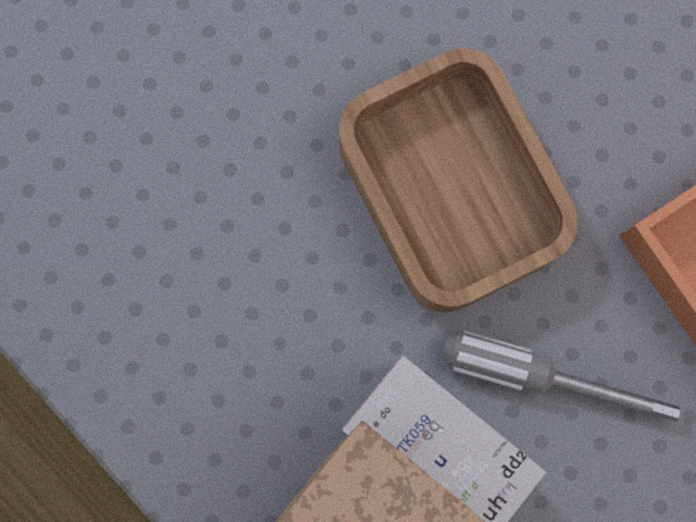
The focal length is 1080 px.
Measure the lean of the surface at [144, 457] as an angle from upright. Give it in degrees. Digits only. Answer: 90
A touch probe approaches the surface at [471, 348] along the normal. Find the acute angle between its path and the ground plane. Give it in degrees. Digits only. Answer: 84
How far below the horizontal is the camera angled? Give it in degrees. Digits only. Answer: 82
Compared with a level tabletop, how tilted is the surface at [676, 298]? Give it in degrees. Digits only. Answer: 90
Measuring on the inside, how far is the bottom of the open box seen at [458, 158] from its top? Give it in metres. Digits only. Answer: 0.019
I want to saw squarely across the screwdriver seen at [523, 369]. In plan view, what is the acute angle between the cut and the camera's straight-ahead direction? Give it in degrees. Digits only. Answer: 16
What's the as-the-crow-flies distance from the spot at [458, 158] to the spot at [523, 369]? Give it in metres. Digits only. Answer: 0.082
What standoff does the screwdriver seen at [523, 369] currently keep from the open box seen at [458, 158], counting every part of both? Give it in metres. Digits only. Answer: 0.008
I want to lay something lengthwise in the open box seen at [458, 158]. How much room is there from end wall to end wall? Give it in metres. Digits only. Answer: 0.074
